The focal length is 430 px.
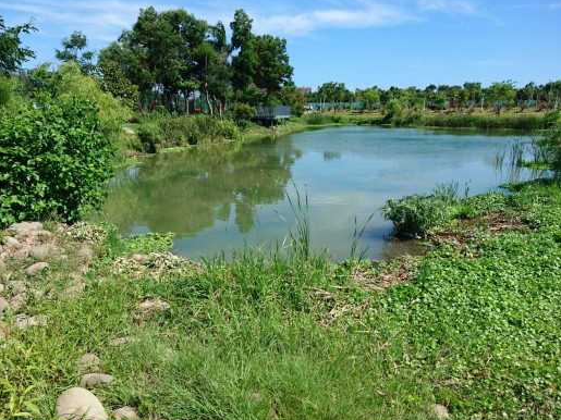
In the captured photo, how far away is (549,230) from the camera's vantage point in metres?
6.67

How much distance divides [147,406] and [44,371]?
2.53ft

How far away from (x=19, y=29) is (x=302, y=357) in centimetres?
1099

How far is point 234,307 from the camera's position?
3.99 meters

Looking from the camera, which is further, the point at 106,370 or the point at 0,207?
the point at 0,207

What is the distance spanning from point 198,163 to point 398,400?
56.1 feet

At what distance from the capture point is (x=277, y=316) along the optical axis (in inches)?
143

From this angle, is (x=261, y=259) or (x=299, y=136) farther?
(x=299, y=136)

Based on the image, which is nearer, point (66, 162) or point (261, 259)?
point (261, 259)

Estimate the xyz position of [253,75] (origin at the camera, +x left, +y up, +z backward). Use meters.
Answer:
(2.56, 12.58, -40.31)

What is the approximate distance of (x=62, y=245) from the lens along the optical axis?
5527 millimetres

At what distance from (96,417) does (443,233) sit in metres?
6.75

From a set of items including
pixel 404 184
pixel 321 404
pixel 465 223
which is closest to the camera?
pixel 321 404

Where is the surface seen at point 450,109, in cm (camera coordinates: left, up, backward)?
(-2256, 1335, -5749)

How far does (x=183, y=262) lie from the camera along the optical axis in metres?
5.87

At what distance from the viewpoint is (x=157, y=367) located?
2.98 m

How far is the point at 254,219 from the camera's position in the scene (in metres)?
9.63

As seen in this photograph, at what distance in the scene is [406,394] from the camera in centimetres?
288

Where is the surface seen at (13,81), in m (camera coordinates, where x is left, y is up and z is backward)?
(8.45, 4.08, -13.49)

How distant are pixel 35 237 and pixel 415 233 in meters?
6.21

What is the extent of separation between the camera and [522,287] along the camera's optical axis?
463 centimetres

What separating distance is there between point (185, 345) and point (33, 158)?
4172 millimetres

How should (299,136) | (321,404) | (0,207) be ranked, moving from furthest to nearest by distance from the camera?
(299,136) > (0,207) > (321,404)
